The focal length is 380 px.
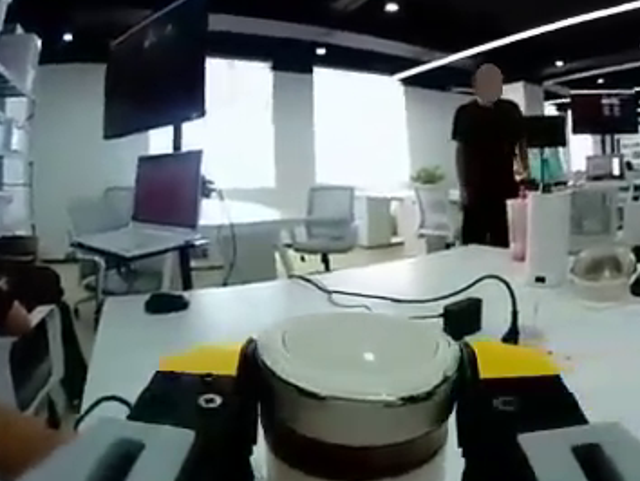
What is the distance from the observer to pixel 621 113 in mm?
2232

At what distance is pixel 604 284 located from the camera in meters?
0.60

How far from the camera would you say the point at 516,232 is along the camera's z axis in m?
1.00

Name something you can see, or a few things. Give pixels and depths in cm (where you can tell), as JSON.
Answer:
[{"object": "black cable", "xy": [387, 297]}, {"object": "laptop", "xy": [161, 234], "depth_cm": 104.0}]

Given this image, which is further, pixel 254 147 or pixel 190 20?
pixel 254 147

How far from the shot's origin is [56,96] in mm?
3602

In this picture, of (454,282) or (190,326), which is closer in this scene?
(190,326)

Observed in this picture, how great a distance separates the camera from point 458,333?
1.882ft

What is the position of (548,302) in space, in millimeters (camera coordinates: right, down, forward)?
(446, 143, 657)

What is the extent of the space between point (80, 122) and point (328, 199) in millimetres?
3146

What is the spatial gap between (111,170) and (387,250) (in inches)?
136.64

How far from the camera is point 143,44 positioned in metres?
0.98

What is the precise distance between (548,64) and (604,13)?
2044mm

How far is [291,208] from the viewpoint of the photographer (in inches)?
194.57

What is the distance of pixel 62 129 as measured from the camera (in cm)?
368.5

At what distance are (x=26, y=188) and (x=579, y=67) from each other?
7117 mm

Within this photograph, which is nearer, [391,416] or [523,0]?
[391,416]

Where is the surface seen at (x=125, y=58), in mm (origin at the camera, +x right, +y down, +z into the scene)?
(-670, -571, 1052)
